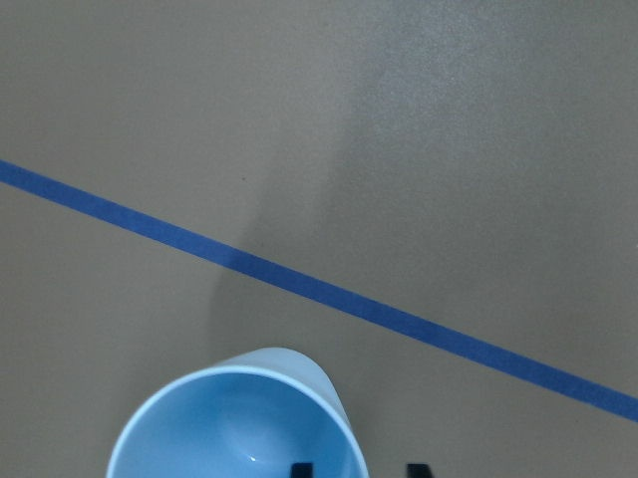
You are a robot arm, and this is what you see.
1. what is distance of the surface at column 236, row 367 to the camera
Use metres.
0.130 m
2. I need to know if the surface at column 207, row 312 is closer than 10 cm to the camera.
no
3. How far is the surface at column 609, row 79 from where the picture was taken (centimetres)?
20.8 cm
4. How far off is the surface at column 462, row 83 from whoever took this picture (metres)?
0.211 m
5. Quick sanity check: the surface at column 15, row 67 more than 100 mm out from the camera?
yes
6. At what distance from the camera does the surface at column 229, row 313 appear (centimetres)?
21.4 cm
